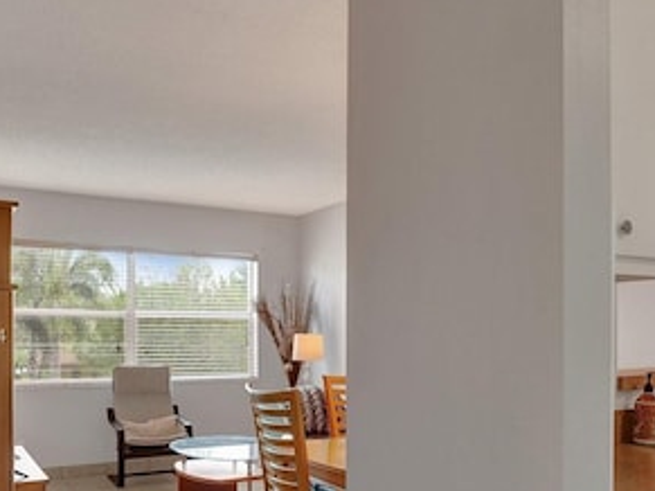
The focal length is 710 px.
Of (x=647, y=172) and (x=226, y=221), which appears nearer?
(x=647, y=172)

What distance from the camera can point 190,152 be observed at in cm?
513

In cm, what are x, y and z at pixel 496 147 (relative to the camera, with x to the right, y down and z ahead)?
(32, -18, 132)

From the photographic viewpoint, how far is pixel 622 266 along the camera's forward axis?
167cm

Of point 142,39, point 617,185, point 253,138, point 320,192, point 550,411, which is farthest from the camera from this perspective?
point 320,192

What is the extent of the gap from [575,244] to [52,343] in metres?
6.19

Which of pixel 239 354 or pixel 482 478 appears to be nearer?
pixel 482 478

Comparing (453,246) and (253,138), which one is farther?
(253,138)

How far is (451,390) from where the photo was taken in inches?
54.4

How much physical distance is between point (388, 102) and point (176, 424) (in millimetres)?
5140

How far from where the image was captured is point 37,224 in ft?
21.6

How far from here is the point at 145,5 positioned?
9.67ft

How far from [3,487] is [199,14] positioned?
7.27ft

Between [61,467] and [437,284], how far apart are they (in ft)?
19.2

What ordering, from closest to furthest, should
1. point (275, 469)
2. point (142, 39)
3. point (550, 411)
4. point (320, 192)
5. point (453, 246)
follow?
point (550, 411) → point (453, 246) → point (275, 469) → point (142, 39) → point (320, 192)

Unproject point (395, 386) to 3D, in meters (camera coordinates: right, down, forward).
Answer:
(0.16, 0.32, 1.58)

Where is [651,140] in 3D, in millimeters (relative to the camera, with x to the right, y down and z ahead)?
(840, -271, 1765)

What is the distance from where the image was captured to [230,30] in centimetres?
313

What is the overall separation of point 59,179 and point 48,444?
227 cm

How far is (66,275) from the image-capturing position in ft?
22.0

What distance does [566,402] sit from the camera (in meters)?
1.11

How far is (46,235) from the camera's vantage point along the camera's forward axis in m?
6.62

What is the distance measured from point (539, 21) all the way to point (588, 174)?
11.0 inches
